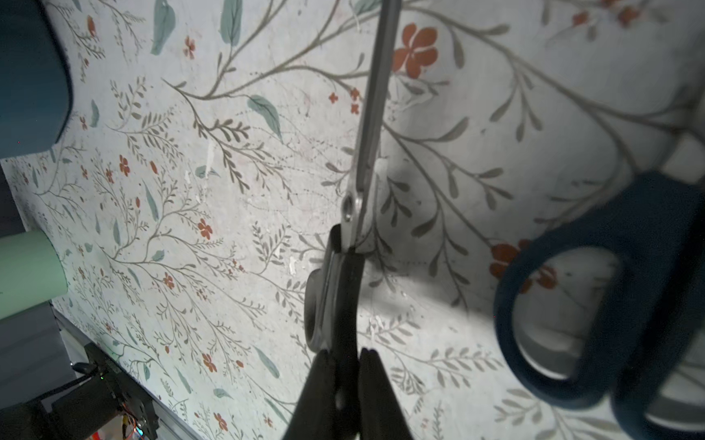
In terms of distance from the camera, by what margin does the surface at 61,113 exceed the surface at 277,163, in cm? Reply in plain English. The surface at 61,113 sits deeper in the scene than the surface at 277,163, by 9.9 cm.
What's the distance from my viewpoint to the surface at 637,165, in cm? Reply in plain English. Measured from the camera, the surface at 637,165 is 7.2 cm away.
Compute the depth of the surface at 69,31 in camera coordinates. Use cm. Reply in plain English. The z-distance from the camera to the surface at 69,31 is 20.8 cm.
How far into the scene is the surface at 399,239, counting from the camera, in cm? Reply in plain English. The surface at 399,239 appears at a camera distance of 11.3 cm.
